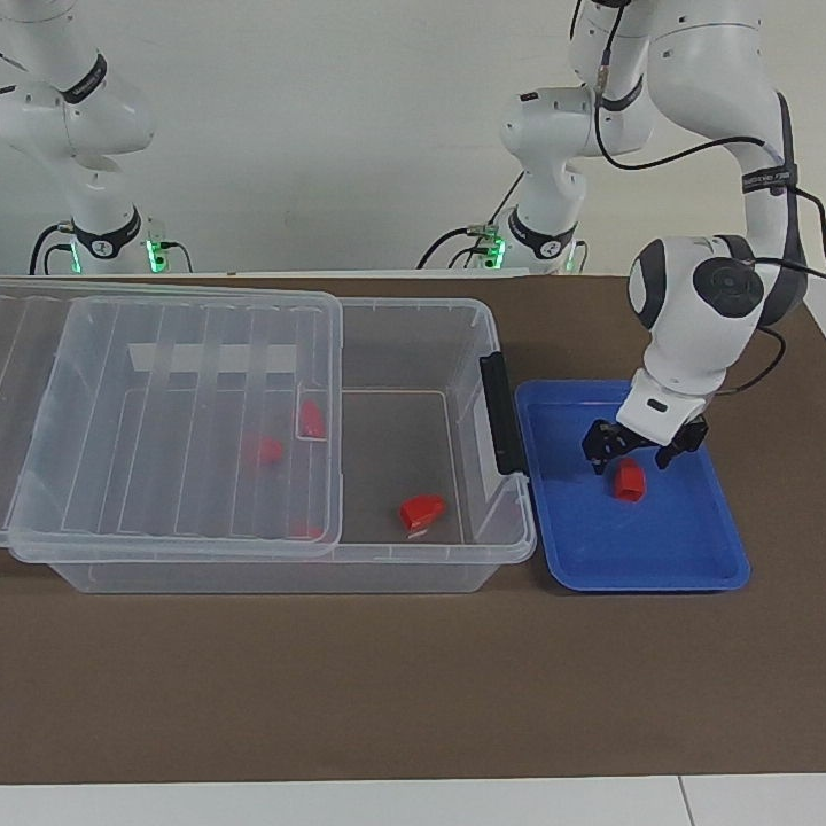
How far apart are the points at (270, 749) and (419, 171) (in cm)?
145.9
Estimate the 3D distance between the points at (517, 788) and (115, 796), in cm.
44.4
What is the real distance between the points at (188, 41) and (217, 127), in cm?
20.6
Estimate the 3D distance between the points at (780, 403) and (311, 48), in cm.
117.2
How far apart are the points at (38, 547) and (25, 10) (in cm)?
70.5
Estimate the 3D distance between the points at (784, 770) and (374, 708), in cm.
46.9
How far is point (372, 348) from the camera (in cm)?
115.3
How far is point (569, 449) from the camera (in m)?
1.038
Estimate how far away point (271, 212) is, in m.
1.903
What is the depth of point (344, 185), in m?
1.840
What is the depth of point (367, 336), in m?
1.172
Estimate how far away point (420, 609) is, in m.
0.902
